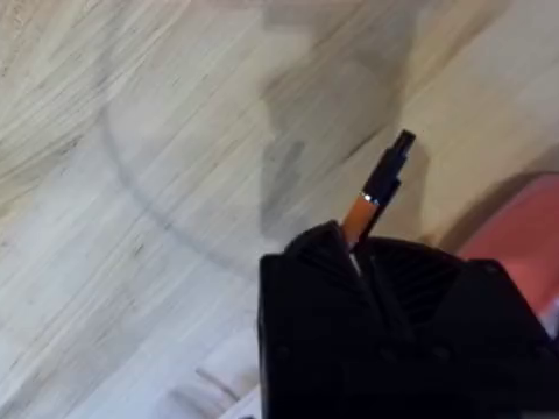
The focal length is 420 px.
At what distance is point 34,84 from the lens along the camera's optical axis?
10.69 inches

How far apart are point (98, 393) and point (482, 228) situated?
32.8 cm

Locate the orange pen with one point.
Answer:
(373, 194)

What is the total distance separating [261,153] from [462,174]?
0.441 ft

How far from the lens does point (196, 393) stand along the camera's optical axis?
1.146ft

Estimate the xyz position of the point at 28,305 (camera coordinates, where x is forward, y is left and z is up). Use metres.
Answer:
(0.326, 0.200, -0.077)

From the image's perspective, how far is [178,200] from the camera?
0.297 meters

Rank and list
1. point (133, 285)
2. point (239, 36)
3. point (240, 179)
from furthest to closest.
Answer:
point (133, 285)
point (240, 179)
point (239, 36)

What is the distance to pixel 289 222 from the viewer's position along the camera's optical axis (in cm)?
30.2

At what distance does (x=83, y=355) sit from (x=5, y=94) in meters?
0.209

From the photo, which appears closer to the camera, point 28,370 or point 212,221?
point 212,221

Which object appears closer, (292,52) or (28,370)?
(292,52)

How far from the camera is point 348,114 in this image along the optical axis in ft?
0.910

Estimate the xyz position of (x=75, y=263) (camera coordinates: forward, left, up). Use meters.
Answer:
(0.314, 0.156, -0.041)

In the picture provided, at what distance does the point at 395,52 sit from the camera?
10.45 inches

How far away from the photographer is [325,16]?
0.848 ft

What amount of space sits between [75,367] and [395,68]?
13.20 inches

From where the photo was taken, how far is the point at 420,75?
0.885ft
